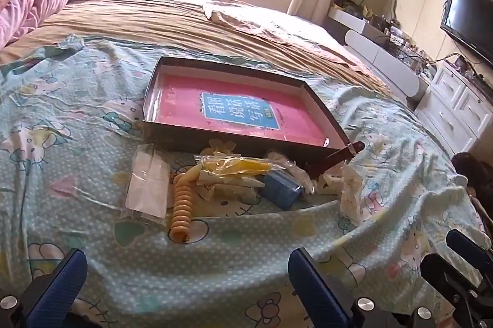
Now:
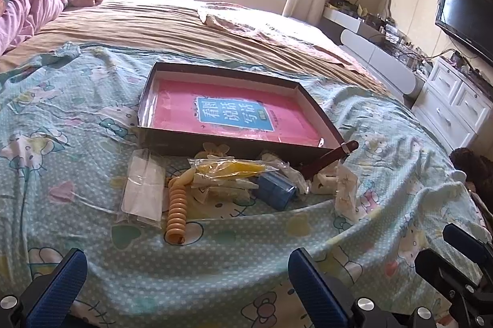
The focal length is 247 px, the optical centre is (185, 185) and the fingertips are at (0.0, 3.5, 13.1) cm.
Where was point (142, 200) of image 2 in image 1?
[147, 196]
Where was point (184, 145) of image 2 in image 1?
[190, 141]
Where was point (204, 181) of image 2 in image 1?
[210, 178]
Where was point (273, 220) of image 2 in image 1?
[279, 220]
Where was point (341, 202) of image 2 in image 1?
[346, 203]
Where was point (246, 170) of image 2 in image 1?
[253, 168]
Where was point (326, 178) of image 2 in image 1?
[332, 178]
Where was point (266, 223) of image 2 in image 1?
[272, 222]
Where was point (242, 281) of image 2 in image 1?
[247, 282]
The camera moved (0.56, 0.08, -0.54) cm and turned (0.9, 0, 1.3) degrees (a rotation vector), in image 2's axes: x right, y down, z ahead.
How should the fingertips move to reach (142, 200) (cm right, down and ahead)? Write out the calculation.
In image 1: (147, 196)
Lens distortion: small
Corrected for the turn = (147, 196) rotated by (-0.9, 0, -1.3) degrees = (147, 201)
Shift in x = 147 - 142 = 5 px, too small to triangulate
Depth by eye ≈ 23.4 cm
Right of the camera = (x - centre x) × depth / focal length = (142 - 185) × 23.4 / 247 = -4.1 cm
Down from the camera = (y - centre y) × depth / focal length = (200 - 185) × 23.4 / 247 = 1.4 cm
Offset = (right, down, depth) - fingertips = (-4.1, 1.4, 23.4) - (0.0, 3.5, 13.1) = (-4.1, -2.1, 10.3) cm
Would the fingertips close on that exact spot? no
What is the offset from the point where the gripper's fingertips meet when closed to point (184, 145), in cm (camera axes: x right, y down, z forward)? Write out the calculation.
In image 1: (190, 141)
Lens distortion: small
Corrected for the turn = (190, 141) rotated by (-0.9, 0, -1.3) degrees = (189, 145)
Shift in x = 189 - 184 = 5 px, too small to triangulate
Depth by eye ≈ 29.1 cm
Right of the camera = (x - centre x) × depth / focal length = (184 - 185) × 29.1 / 247 = -0.1 cm
Down from the camera = (y - centre y) × depth / focal length = (145 - 185) × 29.1 / 247 = -4.7 cm
Offset = (right, down, depth) - fingertips = (-0.1, -4.7, 29.1) - (0.0, 3.5, 13.1) = (-0.1, -8.2, 16.0) cm
Would the fingertips close on that exact spot? no
